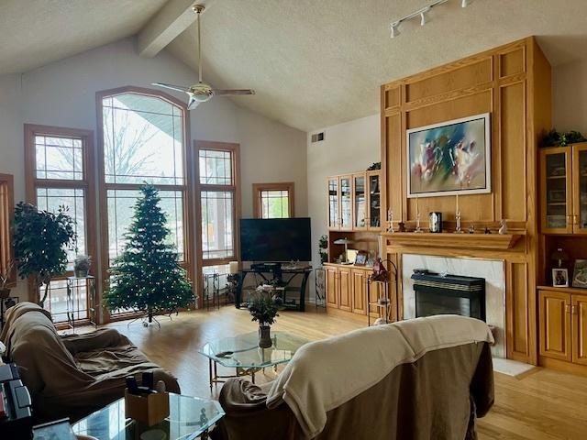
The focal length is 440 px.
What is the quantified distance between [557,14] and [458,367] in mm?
3646

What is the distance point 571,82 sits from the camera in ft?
15.9

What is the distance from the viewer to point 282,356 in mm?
3883

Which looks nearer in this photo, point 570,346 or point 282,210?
point 570,346

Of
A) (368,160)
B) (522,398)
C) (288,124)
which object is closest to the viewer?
(522,398)

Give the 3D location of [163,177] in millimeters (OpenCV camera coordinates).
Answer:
(-2285, -751, 7750)

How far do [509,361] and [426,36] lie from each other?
12.5 feet

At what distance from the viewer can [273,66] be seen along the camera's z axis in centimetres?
687

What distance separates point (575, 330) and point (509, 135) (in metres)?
2.15

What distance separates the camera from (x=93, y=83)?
22.9 feet

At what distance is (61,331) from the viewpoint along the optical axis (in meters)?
6.54

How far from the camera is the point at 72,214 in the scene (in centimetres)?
685

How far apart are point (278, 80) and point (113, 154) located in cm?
299

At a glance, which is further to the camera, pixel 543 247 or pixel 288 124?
pixel 288 124

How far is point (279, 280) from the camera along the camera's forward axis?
8.02m

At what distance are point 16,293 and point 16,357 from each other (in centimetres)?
398

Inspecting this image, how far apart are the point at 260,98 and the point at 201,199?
7.04ft

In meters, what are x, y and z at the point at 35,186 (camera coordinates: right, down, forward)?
(-3.79, -0.49, 6.45)

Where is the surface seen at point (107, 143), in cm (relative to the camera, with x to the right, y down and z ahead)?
(-304, -125, 721)

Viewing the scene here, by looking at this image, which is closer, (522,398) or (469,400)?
(469,400)

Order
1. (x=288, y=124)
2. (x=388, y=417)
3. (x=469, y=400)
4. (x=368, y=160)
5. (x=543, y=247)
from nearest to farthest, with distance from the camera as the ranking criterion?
(x=388, y=417)
(x=469, y=400)
(x=543, y=247)
(x=368, y=160)
(x=288, y=124)

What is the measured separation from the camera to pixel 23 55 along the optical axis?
18.6 feet

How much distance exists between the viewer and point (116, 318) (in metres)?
7.16
